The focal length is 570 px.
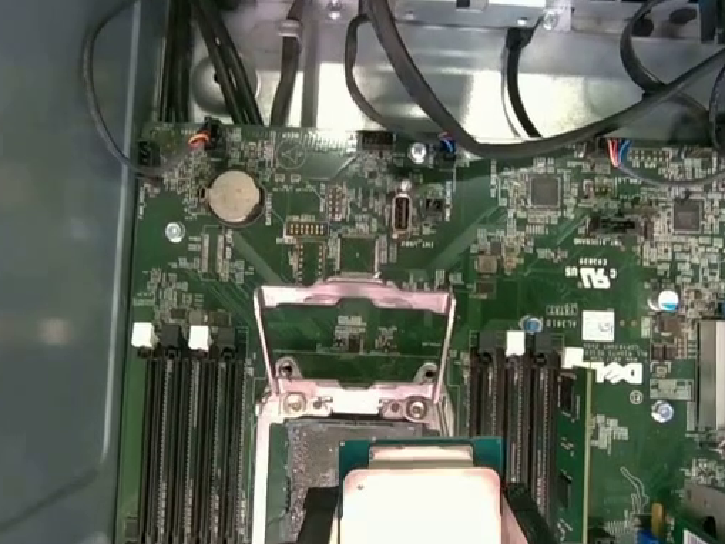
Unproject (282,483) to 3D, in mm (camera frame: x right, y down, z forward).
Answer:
(-30, 81, 216)

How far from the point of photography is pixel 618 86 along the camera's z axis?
0.788 feet

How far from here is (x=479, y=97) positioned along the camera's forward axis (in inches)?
9.50

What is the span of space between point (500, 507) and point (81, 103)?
18.0cm

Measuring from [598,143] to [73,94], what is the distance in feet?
0.609

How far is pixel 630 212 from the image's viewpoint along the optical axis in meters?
0.222

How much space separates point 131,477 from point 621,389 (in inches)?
7.59

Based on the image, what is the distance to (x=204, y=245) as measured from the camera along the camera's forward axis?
0.225 m

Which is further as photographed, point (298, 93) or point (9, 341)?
point (298, 93)

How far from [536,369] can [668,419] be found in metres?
0.057

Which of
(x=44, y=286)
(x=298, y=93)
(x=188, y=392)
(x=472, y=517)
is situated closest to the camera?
(x=472, y=517)

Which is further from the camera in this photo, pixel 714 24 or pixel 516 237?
pixel 516 237

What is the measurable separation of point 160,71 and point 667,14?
8.68 inches

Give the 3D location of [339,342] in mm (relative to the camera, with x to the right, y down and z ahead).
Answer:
(-9, 28, 221)

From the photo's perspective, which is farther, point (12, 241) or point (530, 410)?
point (530, 410)

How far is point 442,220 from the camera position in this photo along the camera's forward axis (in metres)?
0.224

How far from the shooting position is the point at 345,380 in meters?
0.220

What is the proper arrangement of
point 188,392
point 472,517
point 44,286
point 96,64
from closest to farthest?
point 472,517, point 44,286, point 96,64, point 188,392

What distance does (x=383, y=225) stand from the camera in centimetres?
22.4

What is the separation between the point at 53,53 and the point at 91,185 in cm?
4.4

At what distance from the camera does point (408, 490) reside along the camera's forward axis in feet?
0.480

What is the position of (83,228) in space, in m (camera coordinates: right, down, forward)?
(-0.094, -0.015, 0.194)

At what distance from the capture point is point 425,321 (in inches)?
8.71
